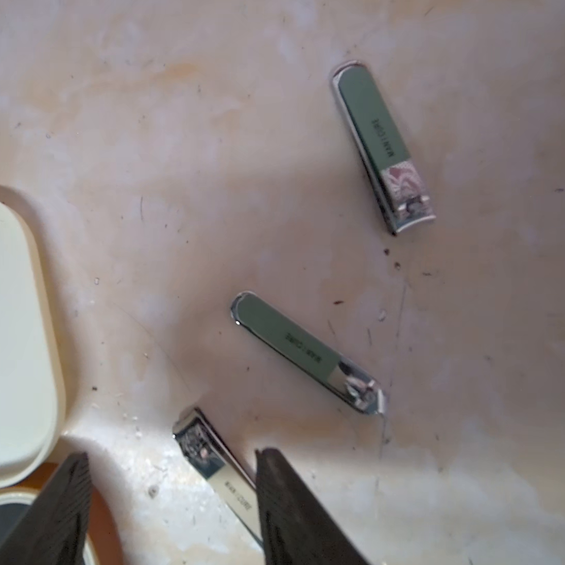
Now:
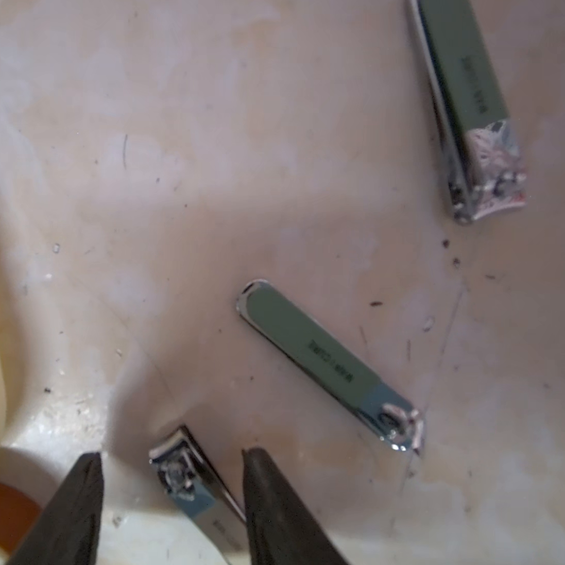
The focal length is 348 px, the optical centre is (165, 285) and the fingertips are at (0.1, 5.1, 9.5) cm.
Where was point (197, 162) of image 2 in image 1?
[193, 210]
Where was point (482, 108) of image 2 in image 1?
[390, 153]
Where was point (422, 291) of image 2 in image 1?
[373, 290]
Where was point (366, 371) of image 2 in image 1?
[332, 353]
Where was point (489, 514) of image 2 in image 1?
[460, 473]
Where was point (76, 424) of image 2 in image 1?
[117, 413]
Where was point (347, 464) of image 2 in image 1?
[332, 434]
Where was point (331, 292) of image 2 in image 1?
[302, 296]
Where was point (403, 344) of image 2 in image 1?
[364, 332]
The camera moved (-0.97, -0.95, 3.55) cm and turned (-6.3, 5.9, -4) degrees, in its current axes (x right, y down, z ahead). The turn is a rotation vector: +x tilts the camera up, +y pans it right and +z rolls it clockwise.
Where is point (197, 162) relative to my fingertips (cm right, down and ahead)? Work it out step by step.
In image 1: (193, 210)
Lens distortion: small
Corrected for the turn = (193, 210) rotated by (6.3, -5.9, 4) degrees = (164, 170)
Disparity in x = 164 - 197 = -33 px
Pixels from centre = 164 - 165 = -1 px
Depth = (focal length × move right - pixels from centre × move ahead) / disparity = (348 × (-0.97) - (-1) × 3.55) / (-33) = (-337.56 - (-3.55)) / (-33) = -334.01 / (-33) = 10.1 cm
Right of the camera ≈ 0.9 cm
Down from the camera ≈ -3.3 cm
From the fingertips = (right, down, depth) - fingertips = (0.9, -3.3, 10.1) - (0.1, 5.1, 9.5) = (0.8, -8.4, 0.6) cm
Would closing now pinch that exact spot? no
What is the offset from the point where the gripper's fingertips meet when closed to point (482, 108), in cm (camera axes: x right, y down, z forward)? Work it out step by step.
In image 1: (390, 153)
Lens distortion: small
Corrected for the turn = (390, 153) rotated by (6.3, -5.9, 4) degrees = (360, 132)
Disparity in x = 360 - 482 = -122 px
Pixels from centre = 360 - 165 = 195 px
Depth = (focal length × move right - pixels from centre × move ahead) / disparity = (348 × (-0.97) - 195 × 3.55) / (-122) = (-337.56 - 692.25) / (-122) = -1029.81 / (-122) = 8.4 cm
Right of the camera ≈ 7.7 cm
Down from the camera ≈ -4.0 cm
From the fingertips = (right, down, depth) - fingertips = (7.7, -4.0, 8.4) - (0.1, 5.1, 9.5) = (7.6, -9.1, -1.1) cm
Would closing now pinch that exact spot? no
